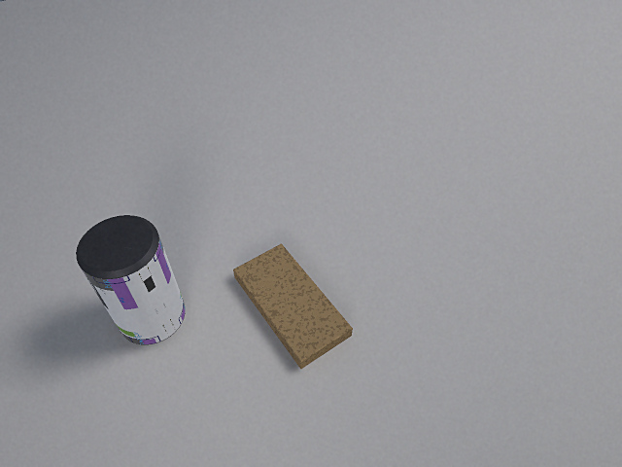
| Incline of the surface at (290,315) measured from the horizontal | 0 deg |
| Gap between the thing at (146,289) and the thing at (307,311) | 2.3 inches |
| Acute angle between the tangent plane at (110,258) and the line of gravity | 90 deg |
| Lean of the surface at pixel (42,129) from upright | 90 deg |
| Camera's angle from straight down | 39 deg |
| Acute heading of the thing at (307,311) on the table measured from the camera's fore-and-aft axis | 36 deg |
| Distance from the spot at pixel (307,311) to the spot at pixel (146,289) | 6.1 inches |
